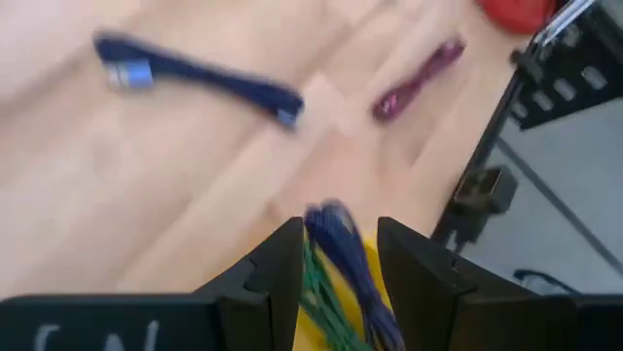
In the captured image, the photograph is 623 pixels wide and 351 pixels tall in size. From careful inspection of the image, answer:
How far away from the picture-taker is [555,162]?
1.789m

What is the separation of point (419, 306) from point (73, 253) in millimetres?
234

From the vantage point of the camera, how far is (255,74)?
291 millimetres

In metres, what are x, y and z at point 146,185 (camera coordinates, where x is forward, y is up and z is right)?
(0.237, -0.006, -0.127)

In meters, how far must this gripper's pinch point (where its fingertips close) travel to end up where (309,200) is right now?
0.175

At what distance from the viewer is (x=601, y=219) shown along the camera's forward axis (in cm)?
182.7

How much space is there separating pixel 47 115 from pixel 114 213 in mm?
84

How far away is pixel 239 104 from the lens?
279 millimetres

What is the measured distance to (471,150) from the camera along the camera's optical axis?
374 mm

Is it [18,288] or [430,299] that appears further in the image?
[18,288]

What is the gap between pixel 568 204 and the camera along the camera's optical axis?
1.750 meters

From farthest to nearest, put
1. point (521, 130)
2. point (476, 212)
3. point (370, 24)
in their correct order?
point (521, 130), point (370, 24), point (476, 212)

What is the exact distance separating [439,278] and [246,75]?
26.4 cm

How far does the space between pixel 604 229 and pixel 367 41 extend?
224.8 centimetres

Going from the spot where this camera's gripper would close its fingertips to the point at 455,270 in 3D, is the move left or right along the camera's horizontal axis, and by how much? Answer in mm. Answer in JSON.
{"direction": "right", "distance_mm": 20}

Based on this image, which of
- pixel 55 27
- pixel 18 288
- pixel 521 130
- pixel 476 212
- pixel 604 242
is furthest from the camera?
pixel 604 242

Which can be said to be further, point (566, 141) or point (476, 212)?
point (566, 141)

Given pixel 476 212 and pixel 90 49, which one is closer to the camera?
pixel 90 49

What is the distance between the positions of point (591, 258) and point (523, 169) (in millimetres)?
642

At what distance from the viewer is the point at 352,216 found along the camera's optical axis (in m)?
0.297

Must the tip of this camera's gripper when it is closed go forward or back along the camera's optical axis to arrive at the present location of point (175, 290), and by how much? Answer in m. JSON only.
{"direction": "forward", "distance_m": 0.120}

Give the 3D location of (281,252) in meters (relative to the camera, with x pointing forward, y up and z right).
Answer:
(0.078, -0.018, -0.008)

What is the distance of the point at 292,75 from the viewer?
0.305 metres

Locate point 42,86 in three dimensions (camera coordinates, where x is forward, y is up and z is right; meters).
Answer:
(0.226, 0.067, -0.197)

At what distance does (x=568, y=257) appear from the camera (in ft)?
5.422

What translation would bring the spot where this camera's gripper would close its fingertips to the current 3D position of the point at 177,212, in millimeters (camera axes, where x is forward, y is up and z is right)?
(132, -7, -115)

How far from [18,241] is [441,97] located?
1.340 feet
